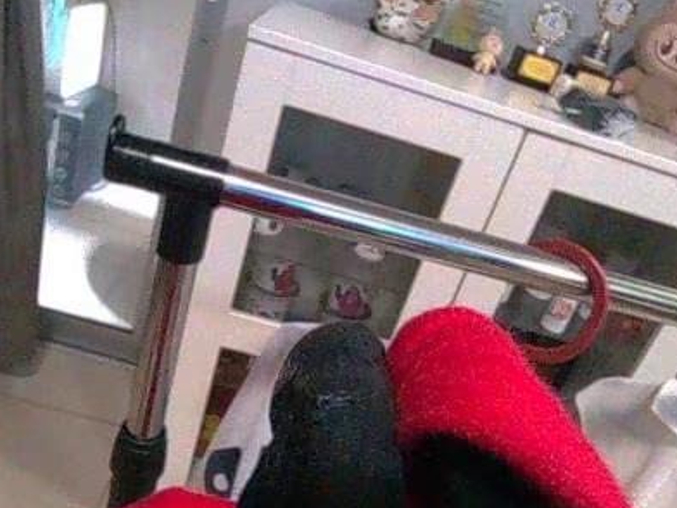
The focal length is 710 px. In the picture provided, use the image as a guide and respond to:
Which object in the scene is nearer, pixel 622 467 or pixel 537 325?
pixel 622 467

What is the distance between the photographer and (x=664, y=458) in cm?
52.5

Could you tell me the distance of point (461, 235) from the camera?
0.36 metres

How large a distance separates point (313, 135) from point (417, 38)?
0.34 metres

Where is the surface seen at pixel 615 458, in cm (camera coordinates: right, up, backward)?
(22.2, -16.4, -55.2)

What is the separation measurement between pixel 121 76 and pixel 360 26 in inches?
18.14

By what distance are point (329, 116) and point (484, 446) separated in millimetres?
867

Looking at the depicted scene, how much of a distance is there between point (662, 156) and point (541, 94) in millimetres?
238

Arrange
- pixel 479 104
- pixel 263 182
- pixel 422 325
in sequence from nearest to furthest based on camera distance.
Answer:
pixel 422 325, pixel 263 182, pixel 479 104

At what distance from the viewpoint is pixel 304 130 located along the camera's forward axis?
3.030 ft

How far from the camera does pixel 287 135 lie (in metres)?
0.93

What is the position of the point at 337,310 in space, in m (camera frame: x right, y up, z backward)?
(0.000, -0.091, -1.118)

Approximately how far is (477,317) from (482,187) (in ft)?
2.90

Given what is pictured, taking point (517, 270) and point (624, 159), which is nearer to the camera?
point (517, 270)

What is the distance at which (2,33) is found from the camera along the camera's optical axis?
1.12 metres

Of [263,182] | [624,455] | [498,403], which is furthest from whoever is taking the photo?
[624,455]

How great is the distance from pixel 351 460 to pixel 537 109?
3.165 feet

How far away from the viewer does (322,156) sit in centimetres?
94.6

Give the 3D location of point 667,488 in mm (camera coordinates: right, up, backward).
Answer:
(251, -179, -524)

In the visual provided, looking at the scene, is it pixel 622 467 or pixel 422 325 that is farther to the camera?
pixel 622 467

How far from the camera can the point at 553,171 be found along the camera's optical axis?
3.083ft

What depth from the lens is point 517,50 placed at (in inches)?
45.09

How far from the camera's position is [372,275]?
3.481ft
